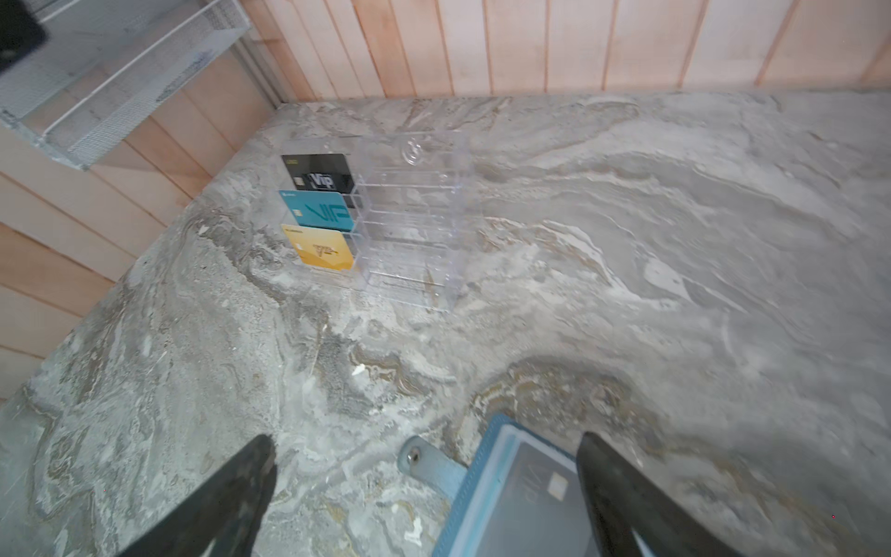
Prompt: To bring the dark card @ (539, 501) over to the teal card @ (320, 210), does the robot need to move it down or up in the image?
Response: Up

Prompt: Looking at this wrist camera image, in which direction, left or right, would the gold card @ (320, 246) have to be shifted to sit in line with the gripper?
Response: Right

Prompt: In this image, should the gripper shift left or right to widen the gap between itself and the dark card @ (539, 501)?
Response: Left

